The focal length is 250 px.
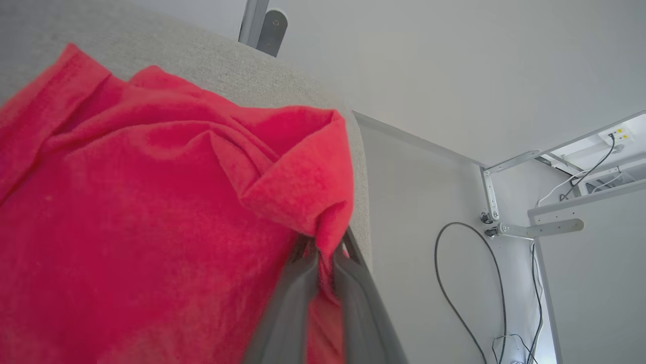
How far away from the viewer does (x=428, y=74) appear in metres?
0.609

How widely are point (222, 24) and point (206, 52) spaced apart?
238 mm

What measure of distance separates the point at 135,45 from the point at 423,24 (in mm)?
506

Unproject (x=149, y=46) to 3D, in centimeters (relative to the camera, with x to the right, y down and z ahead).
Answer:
(-16.1, -12.6, 22.4)

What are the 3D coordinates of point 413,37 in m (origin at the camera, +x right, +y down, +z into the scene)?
(0.196, -0.309, 0.520)

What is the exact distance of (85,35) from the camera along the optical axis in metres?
0.198

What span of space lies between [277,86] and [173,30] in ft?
0.380

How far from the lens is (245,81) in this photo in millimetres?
263

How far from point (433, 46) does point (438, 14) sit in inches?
2.89

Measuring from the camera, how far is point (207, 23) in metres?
0.427

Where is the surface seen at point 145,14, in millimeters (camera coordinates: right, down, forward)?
(-175, -166, 236)

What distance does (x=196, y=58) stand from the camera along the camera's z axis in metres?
0.243

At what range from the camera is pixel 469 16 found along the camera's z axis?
1.542ft

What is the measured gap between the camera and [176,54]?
0.235 meters

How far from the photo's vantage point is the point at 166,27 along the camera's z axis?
24.2 centimetres

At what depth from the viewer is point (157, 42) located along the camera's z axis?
9.04 inches

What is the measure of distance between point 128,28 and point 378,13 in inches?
16.83
